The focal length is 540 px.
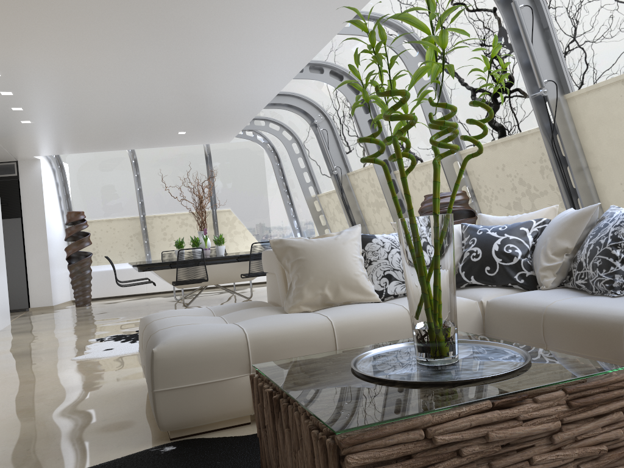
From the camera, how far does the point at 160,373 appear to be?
250 cm

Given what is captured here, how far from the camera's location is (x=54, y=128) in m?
8.17

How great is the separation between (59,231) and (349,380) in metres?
10.8

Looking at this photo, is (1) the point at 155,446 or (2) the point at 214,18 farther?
(2) the point at 214,18

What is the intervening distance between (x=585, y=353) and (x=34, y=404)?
3216mm

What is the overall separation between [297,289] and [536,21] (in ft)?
10.5

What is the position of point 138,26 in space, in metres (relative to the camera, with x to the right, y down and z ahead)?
(-1.54, -1.83, 4.77)

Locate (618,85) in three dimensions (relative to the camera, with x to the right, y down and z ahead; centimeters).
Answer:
(234, -113, 413)

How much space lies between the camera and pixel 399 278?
10.9ft

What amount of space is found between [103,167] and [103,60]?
6.39 m

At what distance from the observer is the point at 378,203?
8329 millimetres

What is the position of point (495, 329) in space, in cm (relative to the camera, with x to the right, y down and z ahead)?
(102, 53, 302)

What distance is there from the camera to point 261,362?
2653 millimetres

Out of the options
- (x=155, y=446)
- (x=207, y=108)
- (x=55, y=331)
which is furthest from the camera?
(x=207, y=108)

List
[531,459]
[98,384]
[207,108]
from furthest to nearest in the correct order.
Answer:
1. [207,108]
2. [98,384]
3. [531,459]

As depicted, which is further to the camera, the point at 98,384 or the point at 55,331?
the point at 55,331

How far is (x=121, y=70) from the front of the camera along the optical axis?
5.86 m

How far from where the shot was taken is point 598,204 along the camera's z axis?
296cm

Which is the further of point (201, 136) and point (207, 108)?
point (201, 136)

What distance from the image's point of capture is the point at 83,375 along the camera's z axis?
4.18m

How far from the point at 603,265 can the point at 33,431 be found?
309 cm

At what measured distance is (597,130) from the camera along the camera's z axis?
4.44 metres

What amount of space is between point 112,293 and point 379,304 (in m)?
9.63
